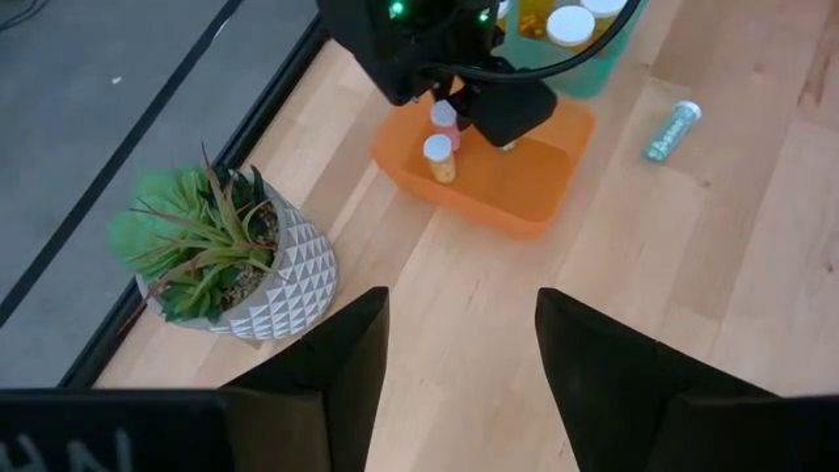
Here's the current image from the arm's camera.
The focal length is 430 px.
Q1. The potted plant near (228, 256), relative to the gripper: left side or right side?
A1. left

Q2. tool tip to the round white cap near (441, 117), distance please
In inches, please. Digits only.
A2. 13.1

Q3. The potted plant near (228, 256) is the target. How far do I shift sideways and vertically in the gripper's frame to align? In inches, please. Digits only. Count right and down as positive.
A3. (-5.9, 2.3)

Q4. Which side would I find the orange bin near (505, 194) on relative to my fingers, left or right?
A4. right

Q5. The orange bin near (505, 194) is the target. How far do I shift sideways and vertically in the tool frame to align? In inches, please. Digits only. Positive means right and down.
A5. (2.9, 2.0)

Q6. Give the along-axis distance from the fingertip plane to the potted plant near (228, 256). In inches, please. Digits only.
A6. 7.2

